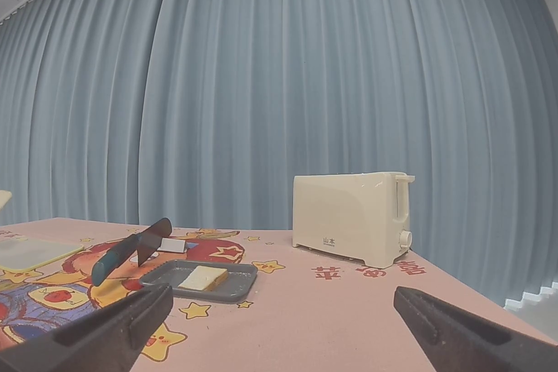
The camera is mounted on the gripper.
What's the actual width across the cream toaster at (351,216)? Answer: 149 millimetres.
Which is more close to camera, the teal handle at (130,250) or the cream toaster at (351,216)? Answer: The teal handle.
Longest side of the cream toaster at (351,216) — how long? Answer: 235 millimetres.
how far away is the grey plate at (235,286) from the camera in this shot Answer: 306 millimetres.
